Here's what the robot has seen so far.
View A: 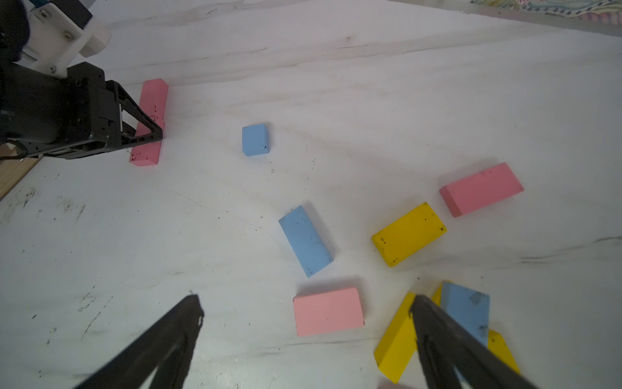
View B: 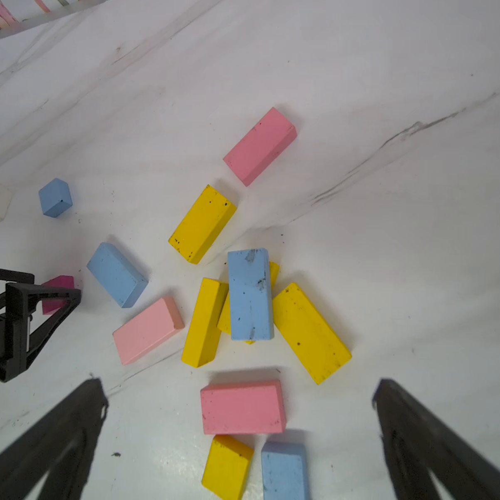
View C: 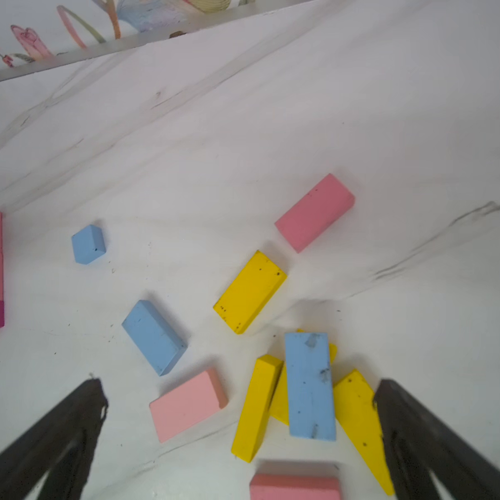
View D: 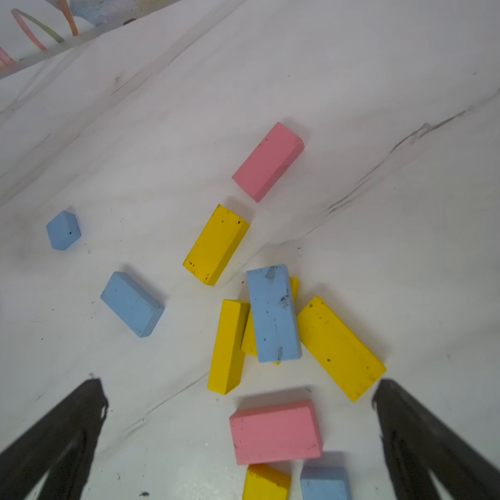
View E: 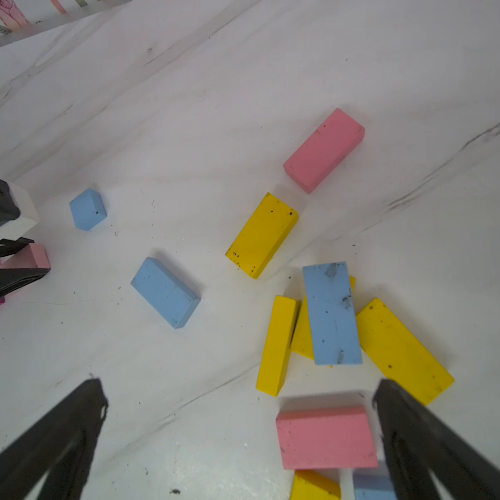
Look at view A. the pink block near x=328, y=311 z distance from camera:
194 mm
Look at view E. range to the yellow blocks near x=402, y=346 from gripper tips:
137 mm
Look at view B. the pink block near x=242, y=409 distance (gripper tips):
126 mm
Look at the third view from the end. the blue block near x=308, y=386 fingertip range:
109 mm
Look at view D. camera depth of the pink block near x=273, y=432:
195 mm
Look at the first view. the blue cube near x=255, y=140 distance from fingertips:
201 mm
